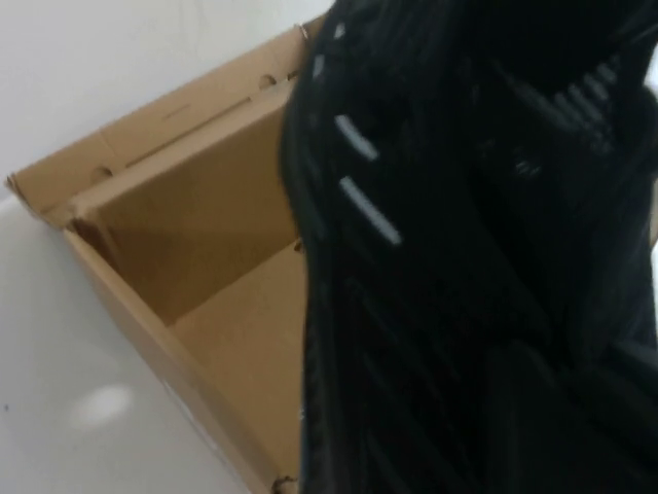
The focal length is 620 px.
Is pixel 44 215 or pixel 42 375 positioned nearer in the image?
pixel 42 375

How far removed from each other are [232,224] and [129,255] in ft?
0.264

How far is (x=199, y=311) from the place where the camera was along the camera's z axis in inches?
18.62

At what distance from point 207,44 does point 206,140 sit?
0.273 metres

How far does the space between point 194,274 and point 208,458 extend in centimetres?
13.2

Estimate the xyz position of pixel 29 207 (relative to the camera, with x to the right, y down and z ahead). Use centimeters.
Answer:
(-25.2, -4.6, 53.6)

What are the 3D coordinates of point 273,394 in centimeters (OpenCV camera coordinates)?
(-3.5, 9.0, 41.8)

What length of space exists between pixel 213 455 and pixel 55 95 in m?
0.372

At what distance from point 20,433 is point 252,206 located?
8.68 inches

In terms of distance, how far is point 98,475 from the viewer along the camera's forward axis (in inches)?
15.63

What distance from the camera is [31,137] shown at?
0.586 m

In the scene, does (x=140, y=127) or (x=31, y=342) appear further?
(x=140, y=127)

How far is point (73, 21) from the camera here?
21.49 inches

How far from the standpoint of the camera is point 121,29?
1.894ft

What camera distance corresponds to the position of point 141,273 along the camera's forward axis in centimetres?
42.5

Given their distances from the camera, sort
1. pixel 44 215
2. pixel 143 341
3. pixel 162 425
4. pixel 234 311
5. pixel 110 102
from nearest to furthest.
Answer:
1. pixel 143 341
2. pixel 162 425
3. pixel 234 311
4. pixel 44 215
5. pixel 110 102

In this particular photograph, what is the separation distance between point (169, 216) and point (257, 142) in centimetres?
7.9

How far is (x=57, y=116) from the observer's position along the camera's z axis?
589mm

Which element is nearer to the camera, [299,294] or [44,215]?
[299,294]

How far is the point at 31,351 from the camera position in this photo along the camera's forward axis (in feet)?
1.529

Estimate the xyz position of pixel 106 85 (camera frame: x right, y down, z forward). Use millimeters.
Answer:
(-209, -167, 601)

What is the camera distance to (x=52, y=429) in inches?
16.60

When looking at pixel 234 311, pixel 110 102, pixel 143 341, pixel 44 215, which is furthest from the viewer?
pixel 110 102
